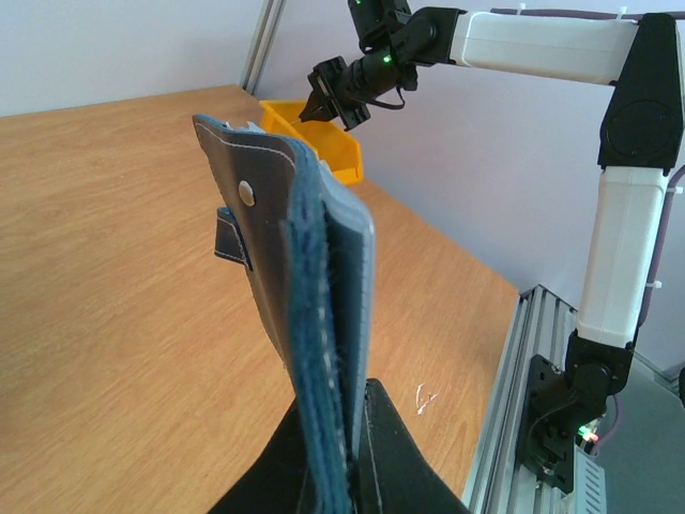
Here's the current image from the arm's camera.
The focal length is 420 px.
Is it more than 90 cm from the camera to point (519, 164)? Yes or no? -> No
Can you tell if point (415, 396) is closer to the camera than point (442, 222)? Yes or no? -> Yes
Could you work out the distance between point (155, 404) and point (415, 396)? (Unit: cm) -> 28.1 cm
